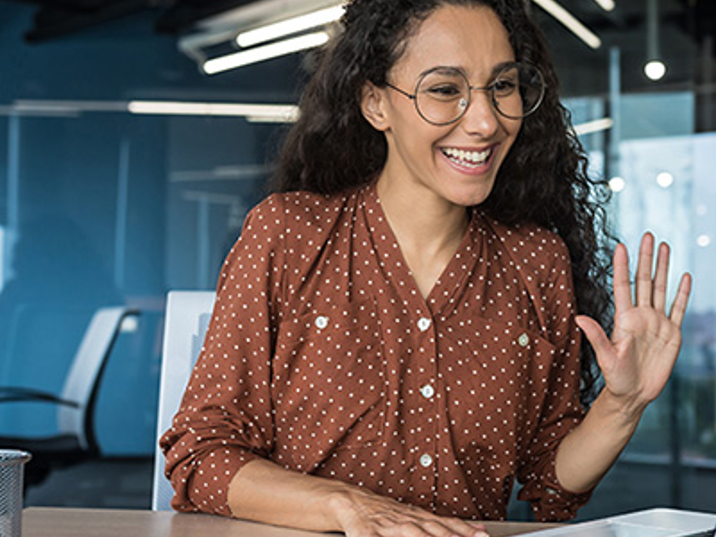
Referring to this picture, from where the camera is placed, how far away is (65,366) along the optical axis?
14.4 feet

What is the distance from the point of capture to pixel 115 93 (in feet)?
14.5

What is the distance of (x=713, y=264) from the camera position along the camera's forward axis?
4179 millimetres

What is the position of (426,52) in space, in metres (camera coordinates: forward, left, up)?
(1.66, -0.10, 0.31)

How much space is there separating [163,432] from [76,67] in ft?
10.1

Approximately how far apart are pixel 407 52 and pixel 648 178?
2725mm

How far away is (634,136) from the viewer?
13.9 ft

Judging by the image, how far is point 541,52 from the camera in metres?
1.83

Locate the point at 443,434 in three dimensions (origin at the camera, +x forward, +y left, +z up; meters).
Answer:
(1.62, -0.12, -0.23)

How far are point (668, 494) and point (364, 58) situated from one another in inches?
116

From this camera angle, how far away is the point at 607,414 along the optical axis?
149 centimetres

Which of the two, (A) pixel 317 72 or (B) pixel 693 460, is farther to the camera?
(B) pixel 693 460

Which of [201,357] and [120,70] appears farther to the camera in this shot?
[120,70]

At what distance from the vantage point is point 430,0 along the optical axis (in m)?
1.69

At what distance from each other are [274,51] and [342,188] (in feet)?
8.93

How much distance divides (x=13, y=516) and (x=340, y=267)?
79 cm

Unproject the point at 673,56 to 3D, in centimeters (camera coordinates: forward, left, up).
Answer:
(424, -117, 79)

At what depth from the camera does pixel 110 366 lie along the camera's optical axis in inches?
174

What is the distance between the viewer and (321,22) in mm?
4398

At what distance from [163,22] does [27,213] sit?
34.0 inches

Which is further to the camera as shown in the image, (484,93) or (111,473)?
(111,473)
